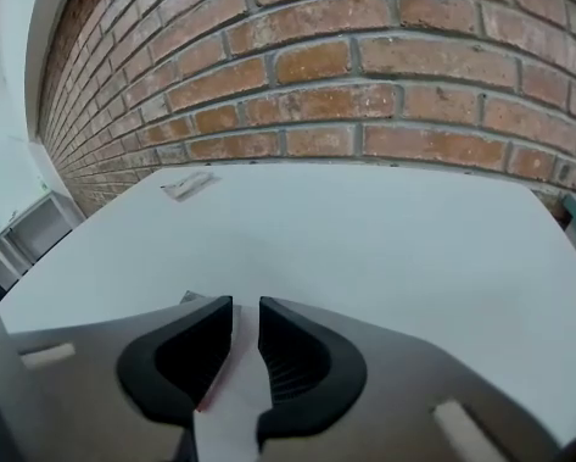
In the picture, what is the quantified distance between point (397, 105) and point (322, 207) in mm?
174

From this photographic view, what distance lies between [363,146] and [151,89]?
0.44m

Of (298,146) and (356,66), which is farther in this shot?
(298,146)

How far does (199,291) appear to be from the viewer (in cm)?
14.2

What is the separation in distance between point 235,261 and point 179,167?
0.35 metres

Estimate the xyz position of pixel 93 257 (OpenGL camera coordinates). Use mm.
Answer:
(-267, -46, -168)

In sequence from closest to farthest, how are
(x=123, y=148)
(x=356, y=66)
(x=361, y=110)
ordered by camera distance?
(x=356, y=66) → (x=361, y=110) → (x=123, y=148)

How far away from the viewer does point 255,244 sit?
0.583 ft

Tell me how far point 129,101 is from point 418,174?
0.63 metres

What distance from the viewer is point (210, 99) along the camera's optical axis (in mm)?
254

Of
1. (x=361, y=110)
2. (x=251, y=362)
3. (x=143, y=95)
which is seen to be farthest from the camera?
(x=143, y=95)

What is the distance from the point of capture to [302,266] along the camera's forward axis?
157 millimetres

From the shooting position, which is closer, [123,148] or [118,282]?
[118,282]

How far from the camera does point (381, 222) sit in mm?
185

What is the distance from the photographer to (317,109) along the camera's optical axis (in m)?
0.23

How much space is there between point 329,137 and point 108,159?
796 mm

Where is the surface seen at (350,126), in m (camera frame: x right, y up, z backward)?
(0.093, 0.145, -0.237)

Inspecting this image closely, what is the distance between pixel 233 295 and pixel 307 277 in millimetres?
62

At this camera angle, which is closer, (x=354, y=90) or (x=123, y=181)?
(x=354, y=90)

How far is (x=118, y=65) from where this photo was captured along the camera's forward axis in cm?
21.4

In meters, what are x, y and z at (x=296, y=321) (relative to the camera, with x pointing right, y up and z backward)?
(0.005, -0.041, -0.081)

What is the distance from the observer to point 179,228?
0.664ft

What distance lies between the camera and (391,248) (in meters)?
0.16
